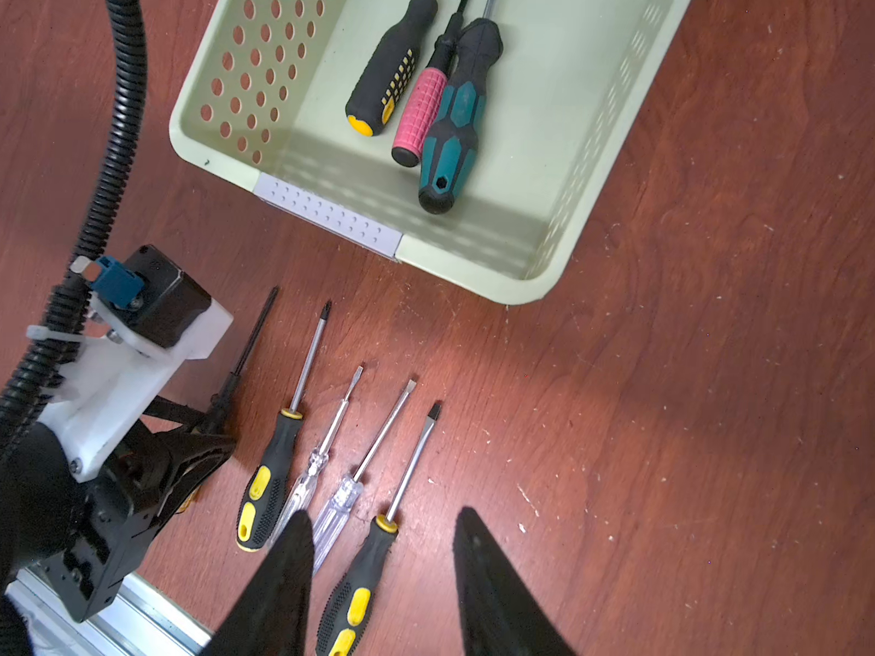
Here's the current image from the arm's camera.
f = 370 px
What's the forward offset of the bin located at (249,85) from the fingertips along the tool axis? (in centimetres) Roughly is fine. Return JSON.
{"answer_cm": 21}
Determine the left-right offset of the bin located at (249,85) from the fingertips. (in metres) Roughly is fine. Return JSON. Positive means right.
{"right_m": -0.08}
